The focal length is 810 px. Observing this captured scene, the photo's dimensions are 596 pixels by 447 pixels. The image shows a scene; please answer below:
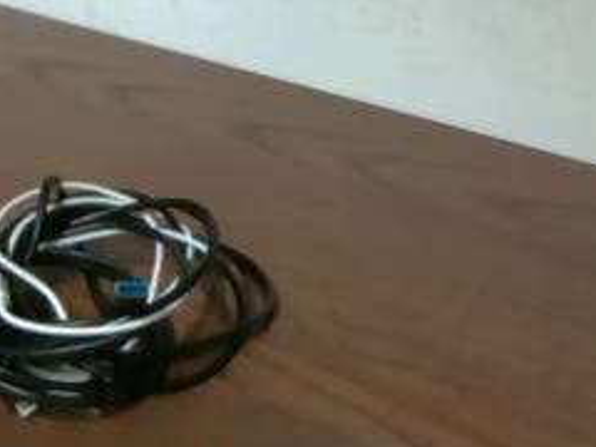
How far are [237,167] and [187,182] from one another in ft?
0.126

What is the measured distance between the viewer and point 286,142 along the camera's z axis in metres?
0.590

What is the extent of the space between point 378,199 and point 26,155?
228 mm

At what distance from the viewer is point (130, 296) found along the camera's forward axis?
0.394m

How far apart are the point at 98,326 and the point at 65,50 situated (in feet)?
1.464

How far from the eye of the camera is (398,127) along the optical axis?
2.053 ft

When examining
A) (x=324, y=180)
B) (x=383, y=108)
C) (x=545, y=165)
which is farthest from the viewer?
(x=383, y=108)

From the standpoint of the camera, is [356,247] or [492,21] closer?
[356,247]

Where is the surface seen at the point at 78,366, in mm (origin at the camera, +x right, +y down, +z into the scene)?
(-86, 57, 337)

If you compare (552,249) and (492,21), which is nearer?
(552,249)

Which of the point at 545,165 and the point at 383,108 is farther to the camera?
the point at 383,108

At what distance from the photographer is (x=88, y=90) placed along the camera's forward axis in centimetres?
64.7

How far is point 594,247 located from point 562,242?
0.069ft

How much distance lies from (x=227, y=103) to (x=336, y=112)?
85mm

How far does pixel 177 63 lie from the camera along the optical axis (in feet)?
2.349

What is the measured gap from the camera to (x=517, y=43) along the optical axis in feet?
1.927

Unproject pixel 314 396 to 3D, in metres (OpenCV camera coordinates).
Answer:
(0.008, 0.077, 0.361)

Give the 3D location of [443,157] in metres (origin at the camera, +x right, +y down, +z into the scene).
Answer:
(0.108, -0.048, 0.585)

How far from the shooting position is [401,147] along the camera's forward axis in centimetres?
59.4

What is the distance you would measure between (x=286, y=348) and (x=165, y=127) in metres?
0.260

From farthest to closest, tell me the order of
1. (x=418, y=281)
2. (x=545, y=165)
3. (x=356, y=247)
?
(x=545, y=165) → (x=356, y=247) → (x=418, y=281)

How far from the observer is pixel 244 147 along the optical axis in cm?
57.8

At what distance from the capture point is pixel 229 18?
699 mm
